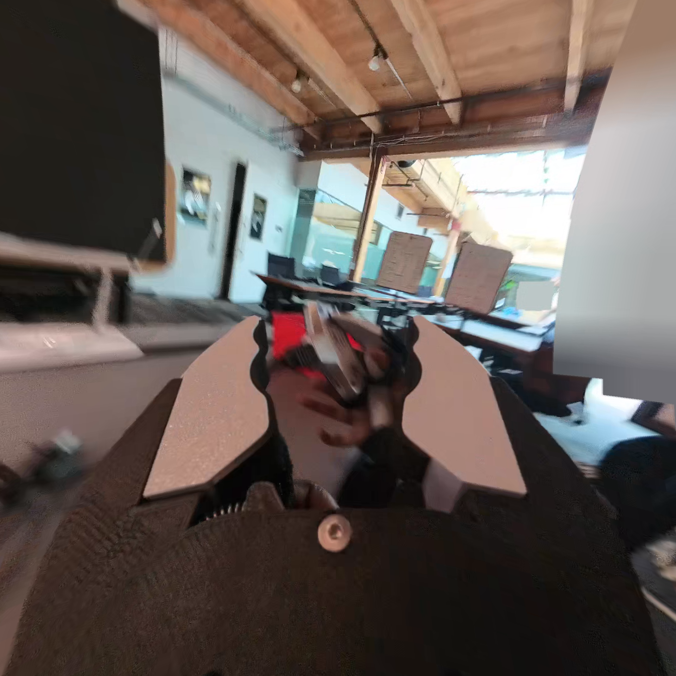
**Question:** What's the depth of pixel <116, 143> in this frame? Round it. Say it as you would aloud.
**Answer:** forty-seven centimetres

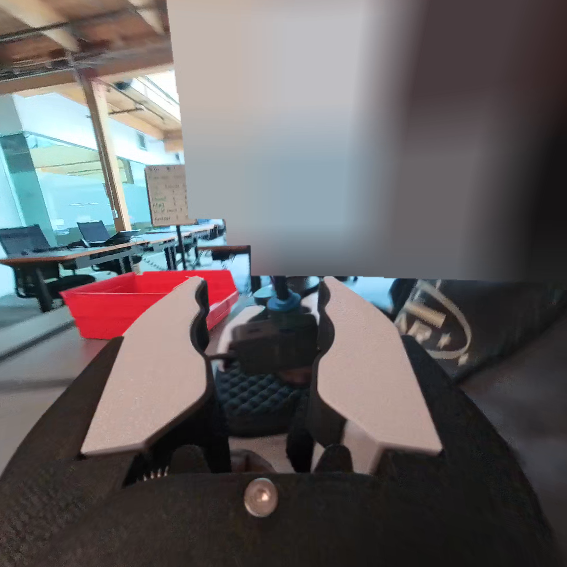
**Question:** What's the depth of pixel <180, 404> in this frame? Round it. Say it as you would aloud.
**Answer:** seven centimetres

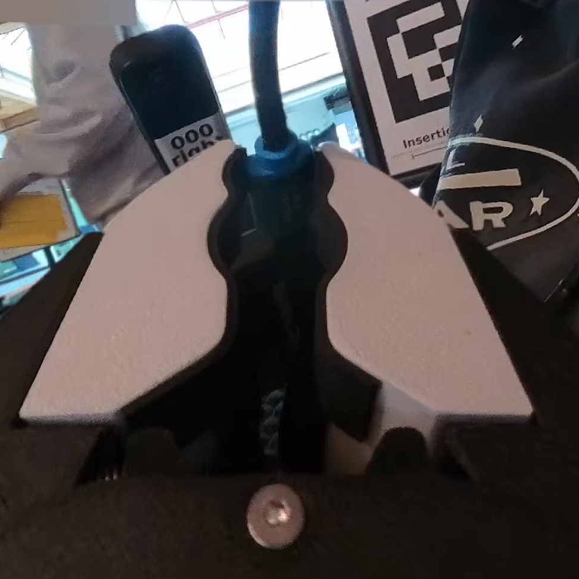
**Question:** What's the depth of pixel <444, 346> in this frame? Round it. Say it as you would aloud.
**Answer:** eight centimetres

